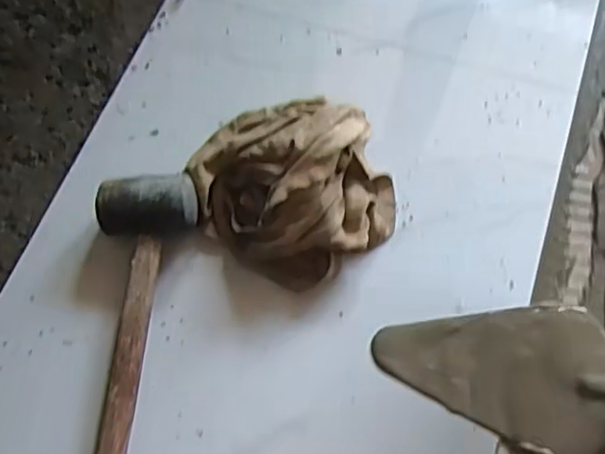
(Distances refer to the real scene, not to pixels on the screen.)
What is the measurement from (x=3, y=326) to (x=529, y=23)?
24.04 inches

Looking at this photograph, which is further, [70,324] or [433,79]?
[433,79]

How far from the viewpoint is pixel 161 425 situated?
0.500m

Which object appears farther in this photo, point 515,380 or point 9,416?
point 9,416

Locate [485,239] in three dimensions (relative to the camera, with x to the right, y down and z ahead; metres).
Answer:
(0.169, 0.011, 0.568)

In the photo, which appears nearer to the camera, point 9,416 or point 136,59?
point 9,416

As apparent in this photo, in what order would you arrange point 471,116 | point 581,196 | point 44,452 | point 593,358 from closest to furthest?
point 593,358 → point 581,196 → point 44,452 → point 471,116

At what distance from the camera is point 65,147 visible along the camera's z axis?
0.600m

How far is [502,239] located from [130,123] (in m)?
0.378

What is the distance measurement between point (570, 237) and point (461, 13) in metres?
0.369

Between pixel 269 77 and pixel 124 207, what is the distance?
0.219m

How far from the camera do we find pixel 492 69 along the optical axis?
0.640 metres

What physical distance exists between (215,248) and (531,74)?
0.374m

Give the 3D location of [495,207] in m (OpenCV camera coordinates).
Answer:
(0.183, -0.019, 0.581)

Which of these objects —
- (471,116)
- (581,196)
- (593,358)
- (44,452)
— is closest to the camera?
(593,358)

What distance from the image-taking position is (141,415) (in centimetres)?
50.0

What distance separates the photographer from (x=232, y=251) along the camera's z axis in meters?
0.550

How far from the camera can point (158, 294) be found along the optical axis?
538 mm

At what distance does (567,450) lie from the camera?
13.25 inches

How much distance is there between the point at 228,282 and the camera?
0.545 m

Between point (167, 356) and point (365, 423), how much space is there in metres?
0.174

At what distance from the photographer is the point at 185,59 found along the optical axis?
63.7 cm

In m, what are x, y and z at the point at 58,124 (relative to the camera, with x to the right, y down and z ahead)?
(-0.249, -0.105, 0.614)
